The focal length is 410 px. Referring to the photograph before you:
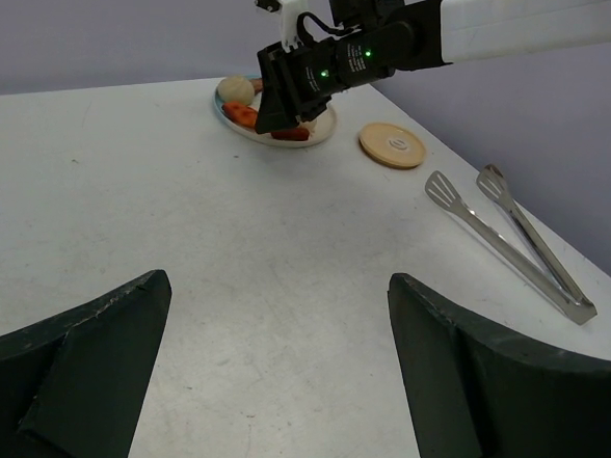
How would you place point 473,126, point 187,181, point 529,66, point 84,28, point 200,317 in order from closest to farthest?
point 200,317 → point 187,181 → point 84,28 → point 529,66 → point 473,126

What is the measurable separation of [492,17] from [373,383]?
332 mm

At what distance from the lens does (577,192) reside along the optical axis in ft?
2.11

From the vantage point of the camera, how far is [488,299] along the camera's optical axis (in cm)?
50.2

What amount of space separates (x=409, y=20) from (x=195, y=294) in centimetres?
33.1

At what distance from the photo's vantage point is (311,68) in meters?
0.47

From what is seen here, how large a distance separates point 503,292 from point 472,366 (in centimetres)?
49.0

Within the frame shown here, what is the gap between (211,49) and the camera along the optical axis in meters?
0.69

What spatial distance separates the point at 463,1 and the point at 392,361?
1.084 feet

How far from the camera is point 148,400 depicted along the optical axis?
327mm

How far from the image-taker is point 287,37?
472mm

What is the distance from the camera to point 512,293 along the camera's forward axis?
0.52 metres

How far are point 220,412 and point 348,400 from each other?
11.5 centimetres

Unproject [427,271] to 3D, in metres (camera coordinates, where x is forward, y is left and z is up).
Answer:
(0.510, -0.151, -0.053)

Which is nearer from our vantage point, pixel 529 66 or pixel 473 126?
pixel 529 66

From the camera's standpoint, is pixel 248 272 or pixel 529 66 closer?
pixel 248 272

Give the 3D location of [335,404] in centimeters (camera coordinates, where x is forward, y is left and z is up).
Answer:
(36.3, -2.6, -15.8)

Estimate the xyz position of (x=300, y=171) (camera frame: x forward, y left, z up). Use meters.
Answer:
(0.589, 0.007, 0.082)

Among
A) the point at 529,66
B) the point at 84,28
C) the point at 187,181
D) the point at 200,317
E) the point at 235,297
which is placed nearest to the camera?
the point at 200,317

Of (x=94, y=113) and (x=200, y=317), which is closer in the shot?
(x=200, y=317)

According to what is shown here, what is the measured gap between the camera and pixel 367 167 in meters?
0.64

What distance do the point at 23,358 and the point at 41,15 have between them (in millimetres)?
619

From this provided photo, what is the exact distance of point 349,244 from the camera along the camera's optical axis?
51.0 centimetres
